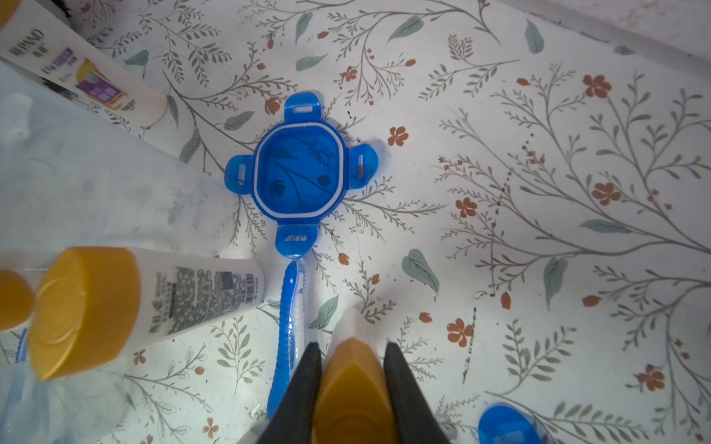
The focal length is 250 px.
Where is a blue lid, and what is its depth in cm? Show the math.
Location: (300, 171)
Endpoints: (261, 140), (335, 208)
Span in the image = √((335 - 261)² + (208 - 140)²) = 100 px
Physical span ≈ 8.6 cm
Depth = focal length · physical span / span in the image = 250 · 8.6 / 100 = 21.5 cm
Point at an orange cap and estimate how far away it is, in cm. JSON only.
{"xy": [90, 285], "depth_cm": 8.7}
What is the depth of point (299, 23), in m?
0.239
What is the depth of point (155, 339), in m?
0.111
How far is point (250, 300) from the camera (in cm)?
17.6
